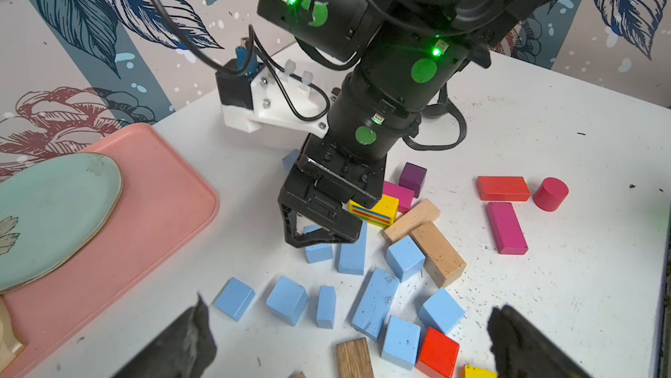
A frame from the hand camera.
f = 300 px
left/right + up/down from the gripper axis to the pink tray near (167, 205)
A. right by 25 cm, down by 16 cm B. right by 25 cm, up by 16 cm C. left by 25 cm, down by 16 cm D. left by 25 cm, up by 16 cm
C.
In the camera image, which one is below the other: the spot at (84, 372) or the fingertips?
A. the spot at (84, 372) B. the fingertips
A.
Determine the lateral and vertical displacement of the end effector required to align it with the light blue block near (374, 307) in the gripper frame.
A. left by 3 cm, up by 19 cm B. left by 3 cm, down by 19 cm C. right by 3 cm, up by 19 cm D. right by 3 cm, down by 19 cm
D.
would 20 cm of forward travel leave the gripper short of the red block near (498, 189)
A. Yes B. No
A.
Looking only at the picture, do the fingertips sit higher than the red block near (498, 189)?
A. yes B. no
B.
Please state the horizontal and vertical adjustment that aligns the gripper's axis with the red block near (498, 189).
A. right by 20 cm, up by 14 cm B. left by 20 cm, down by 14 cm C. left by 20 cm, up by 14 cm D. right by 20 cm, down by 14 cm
D.
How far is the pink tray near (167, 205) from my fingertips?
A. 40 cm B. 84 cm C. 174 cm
A.
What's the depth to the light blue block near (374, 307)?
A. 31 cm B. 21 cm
A.
